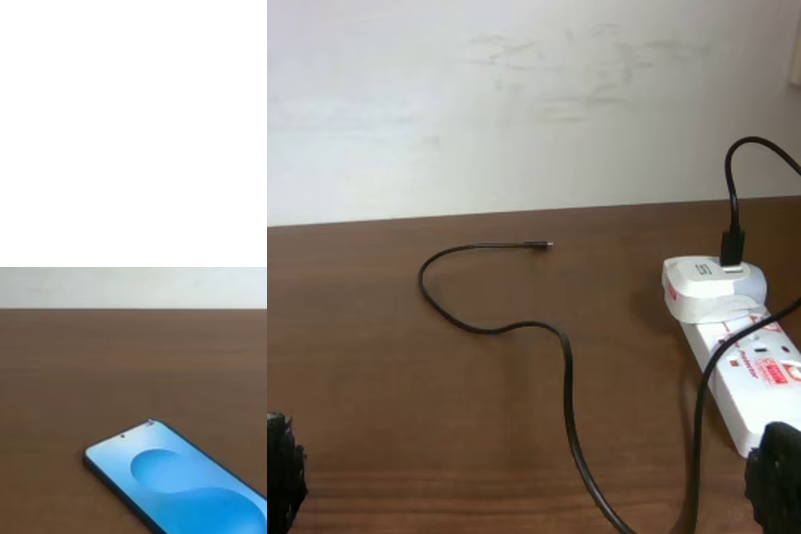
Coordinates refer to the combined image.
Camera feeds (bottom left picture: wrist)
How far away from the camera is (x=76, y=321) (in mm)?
585

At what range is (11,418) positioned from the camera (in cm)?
42.0

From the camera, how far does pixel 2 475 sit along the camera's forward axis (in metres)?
0.361

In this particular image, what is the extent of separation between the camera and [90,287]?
604mm

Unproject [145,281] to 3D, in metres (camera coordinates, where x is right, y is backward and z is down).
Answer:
(0.012, -0.606, -0.142)

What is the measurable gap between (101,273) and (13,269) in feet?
0.347

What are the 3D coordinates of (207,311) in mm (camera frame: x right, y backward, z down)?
(86, -626, -108)

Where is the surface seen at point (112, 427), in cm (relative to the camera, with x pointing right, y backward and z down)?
(-1.9, -42.1, 2.2)

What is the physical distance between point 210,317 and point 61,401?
0.247m

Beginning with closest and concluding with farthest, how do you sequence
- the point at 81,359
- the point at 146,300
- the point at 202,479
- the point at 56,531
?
the point at 56,531
the point at 202,479
the point at 81,359
the point at 146,300

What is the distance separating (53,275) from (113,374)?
17.6cm

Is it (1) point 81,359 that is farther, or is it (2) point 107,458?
(1) point 81,359

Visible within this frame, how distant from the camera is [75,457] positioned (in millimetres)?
385

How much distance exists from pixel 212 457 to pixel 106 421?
8.9 cm

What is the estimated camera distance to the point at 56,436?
1.328 feet

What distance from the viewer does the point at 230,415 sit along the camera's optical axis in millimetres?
449

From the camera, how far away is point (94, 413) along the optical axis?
1.431 ft

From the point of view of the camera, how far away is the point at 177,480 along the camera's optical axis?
0.368 metres

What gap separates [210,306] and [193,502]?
338mm

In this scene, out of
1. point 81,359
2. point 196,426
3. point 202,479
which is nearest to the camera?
point 202,479

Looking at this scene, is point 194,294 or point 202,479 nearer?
point 202,479

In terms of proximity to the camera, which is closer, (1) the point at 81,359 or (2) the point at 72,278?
(1) the point at 81,359

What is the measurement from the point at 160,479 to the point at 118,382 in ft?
0.453
